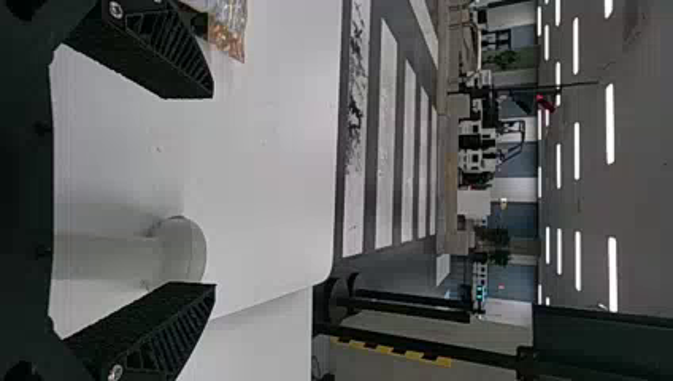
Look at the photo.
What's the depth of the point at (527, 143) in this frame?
13.94 m
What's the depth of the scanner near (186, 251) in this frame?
0.25 m
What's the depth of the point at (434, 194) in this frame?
6.20 m
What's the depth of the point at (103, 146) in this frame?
0.27 m
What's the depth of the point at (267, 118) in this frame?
0.46 m
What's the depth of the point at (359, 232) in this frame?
2.86 m
